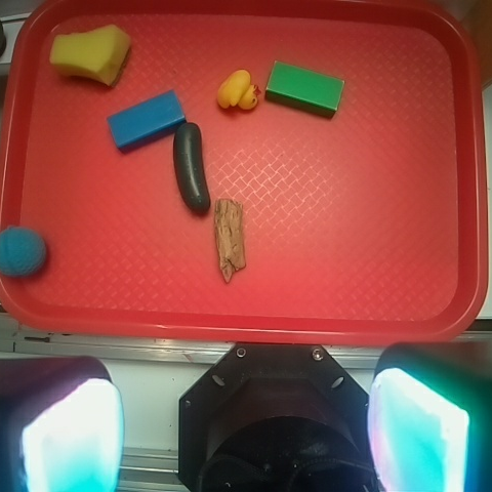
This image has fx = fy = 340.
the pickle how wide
23 mm or so.
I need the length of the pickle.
It comes to about 77 mm.
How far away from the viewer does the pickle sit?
Depth: 279 mm.
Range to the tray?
Looks like 288 mm.
